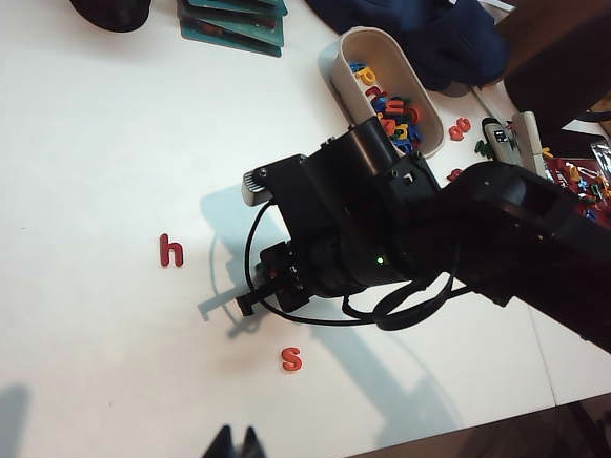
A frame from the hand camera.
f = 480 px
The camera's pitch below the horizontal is 53°.
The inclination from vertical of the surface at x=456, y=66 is 11°.
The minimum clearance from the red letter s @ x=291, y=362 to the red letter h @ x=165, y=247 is 13 cm.
